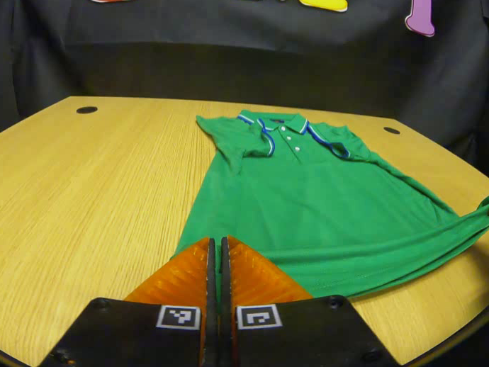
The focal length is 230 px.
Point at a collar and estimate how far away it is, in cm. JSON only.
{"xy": [295, 122], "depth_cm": 47.4}
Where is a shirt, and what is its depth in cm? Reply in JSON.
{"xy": [301, 193], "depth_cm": 26.3}
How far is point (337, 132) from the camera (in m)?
0.458
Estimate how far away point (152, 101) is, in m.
0.622
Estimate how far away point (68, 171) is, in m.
0.273
